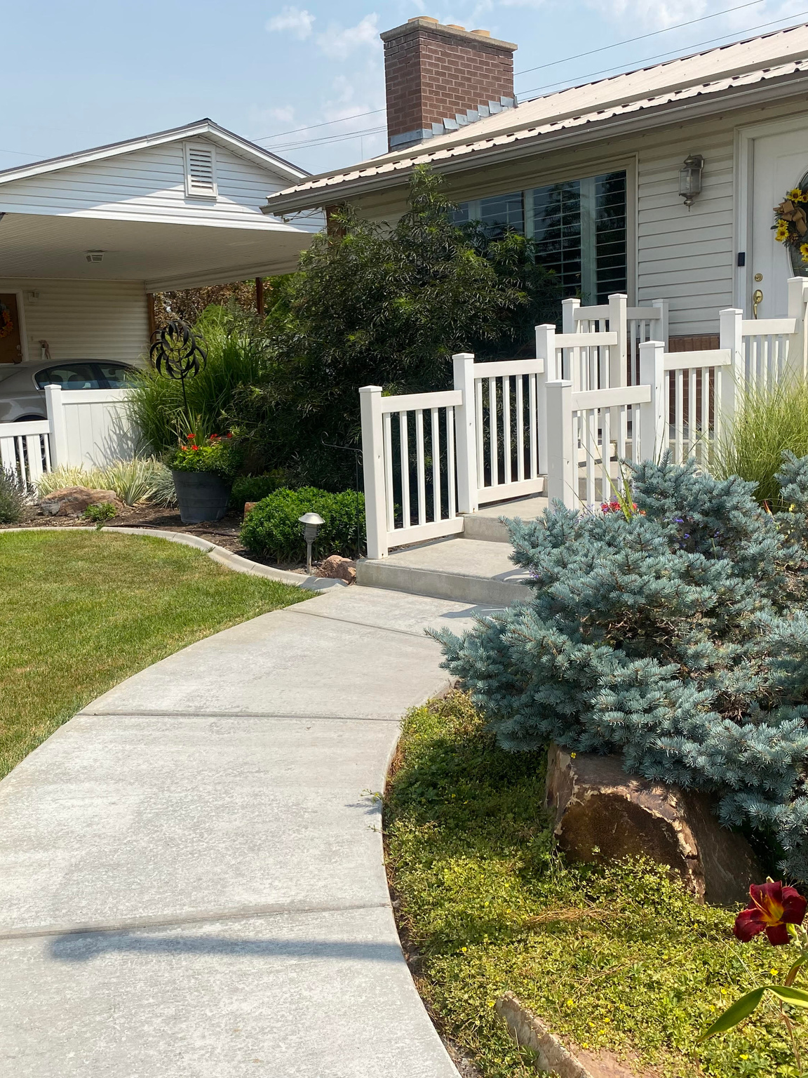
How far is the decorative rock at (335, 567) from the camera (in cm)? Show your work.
Edges: (315, 566), (356, 575)
Physical span ≈ 28.0 cm
Apparent span = √((356 - 315)² + (575 - 566)²) = 42 px
Focal length ≈ 1050 px
Distance = focal length × physical span / apparent span = 1050 × 28.0 / 42 = 700.0 cm
